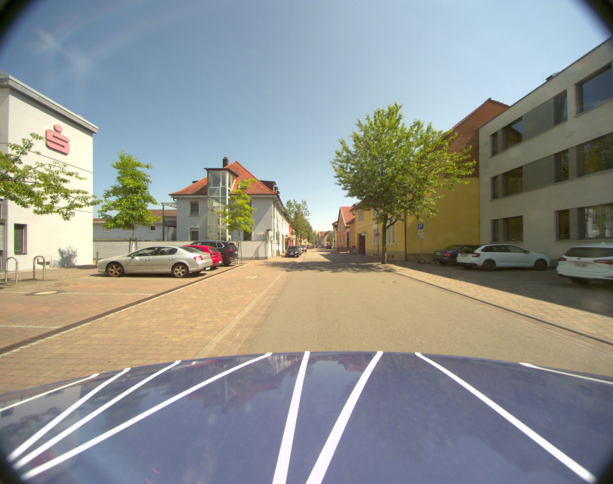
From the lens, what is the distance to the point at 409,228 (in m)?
17.7

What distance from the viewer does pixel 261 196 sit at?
79.9ft

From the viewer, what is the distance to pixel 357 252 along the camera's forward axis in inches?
1354

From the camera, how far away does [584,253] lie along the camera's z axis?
712cm

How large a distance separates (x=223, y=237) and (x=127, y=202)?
37.9 feet

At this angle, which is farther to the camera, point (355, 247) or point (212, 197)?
point (355, 247)

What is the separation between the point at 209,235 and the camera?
2352 cm

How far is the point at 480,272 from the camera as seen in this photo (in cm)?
1166

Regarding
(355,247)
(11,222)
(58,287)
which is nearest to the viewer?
(58,287)

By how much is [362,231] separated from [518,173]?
51.3 ft

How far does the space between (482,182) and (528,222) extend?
16.6ft

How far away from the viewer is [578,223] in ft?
37.0

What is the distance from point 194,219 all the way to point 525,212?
95.9ft

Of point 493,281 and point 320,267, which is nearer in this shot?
point 493,281

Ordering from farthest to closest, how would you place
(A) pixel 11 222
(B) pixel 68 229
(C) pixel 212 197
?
1. (C) pixel 212 197
2. (B) pixel 68 229
3. (A) pixel 11 222

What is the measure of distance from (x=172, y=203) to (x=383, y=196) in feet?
76.8

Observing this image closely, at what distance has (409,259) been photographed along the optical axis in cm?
1782

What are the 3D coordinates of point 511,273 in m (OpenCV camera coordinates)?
(10.45, 1.49, 11.03)

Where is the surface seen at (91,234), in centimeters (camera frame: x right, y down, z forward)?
(-1464, -68, 1459)

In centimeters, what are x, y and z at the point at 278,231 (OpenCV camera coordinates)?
(-408, -179, 2958)

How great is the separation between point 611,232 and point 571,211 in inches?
68.4

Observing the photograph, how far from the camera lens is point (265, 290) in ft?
25.7
